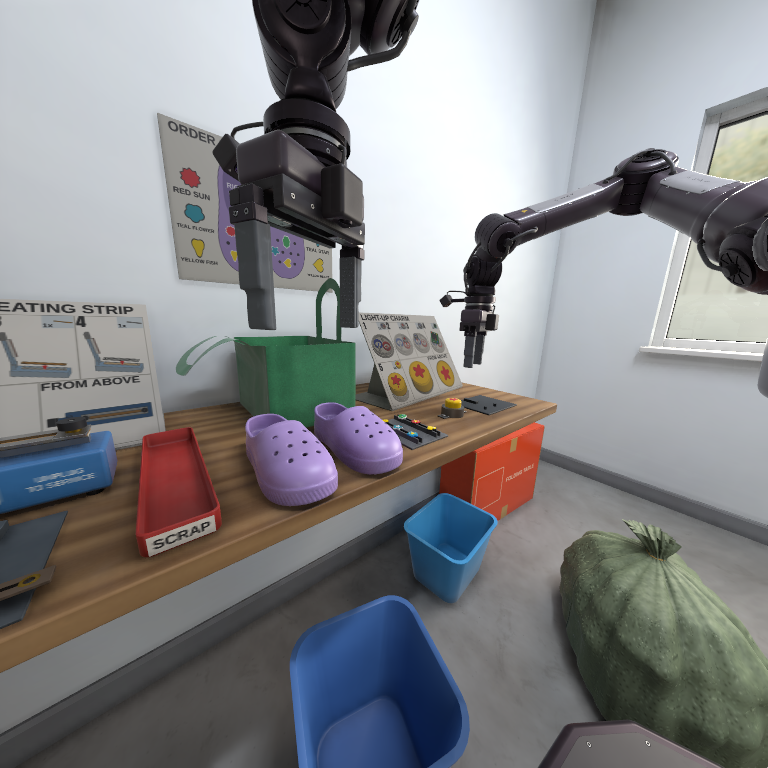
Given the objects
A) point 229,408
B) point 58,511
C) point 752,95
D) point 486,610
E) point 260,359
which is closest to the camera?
point 58,511

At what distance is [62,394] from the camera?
1.619 ft

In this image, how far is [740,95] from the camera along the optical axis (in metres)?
1.294

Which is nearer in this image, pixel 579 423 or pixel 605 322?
pixel 605 322

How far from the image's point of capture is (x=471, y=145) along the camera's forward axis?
1218 millimetres

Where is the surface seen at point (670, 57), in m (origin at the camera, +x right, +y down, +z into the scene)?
(1.485, -1.692, 1.442)

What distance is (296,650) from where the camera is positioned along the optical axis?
641 millimetres

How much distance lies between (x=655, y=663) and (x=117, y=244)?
1561 mm

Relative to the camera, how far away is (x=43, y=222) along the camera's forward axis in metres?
0.537

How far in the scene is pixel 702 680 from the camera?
644 millimetres

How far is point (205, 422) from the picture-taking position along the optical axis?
0.656 metres

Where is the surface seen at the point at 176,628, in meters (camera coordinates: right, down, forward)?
(-0.622, 0.733, 0.834)

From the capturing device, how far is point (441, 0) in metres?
0.987

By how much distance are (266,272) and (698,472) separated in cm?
234.4

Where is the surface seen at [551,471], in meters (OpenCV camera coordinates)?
(1.219, 0.637, 2.025)

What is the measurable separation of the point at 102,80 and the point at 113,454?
0.730 metres

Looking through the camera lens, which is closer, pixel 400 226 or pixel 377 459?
pixel 377 459

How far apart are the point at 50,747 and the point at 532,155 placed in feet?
9.269

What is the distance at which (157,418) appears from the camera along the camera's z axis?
557mm

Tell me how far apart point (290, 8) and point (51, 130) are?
2.273 feet

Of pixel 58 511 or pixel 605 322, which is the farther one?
pixel 605 322

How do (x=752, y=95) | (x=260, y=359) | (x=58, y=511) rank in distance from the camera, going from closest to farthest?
1. (x=58, y=511)
2. (x=260, y=359)
3. (x=752, y=95)

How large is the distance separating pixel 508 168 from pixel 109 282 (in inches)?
67.37
